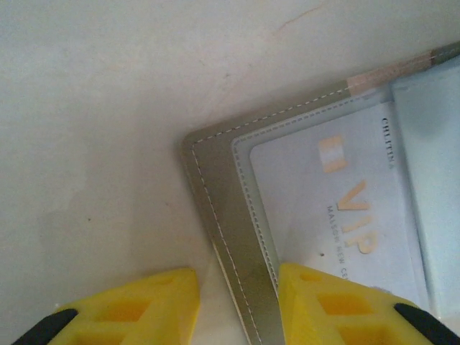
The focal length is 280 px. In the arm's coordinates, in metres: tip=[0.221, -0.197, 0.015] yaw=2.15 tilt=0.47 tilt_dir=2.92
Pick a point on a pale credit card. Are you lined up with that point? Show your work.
Pale credit card: pixel (345, 215)
Going straight down, the gripper lands at: (235, 277)
Error right in the image ≈ 0.041 m
Error up in the image ≈ 0.017 m
Image right, in the arm's axes = (cos(yaw), sin(yaw)) = (cos(2.15), sin(2.15)) = (-0.547, 0.837)
Image up, in the arm's axes = (-sin(yaw), cos(yaw)) = (-0.837, -0.547)
Move = error right · image right + error up · image up = 0.041 · (-0.547, 0.837) + 0.017 · (-0.837, -0.547) = (-0.037, 0.025) m
Target = tip + move = (0.221, -0.197) + (-0.037, 0.025) = (0.184, -0.172) m
Distance to move = √((-0.037)² + 0.025²) = 0.045 m
Lined up (within 0.02 m)? 0.045 ≥ 0.02, so no
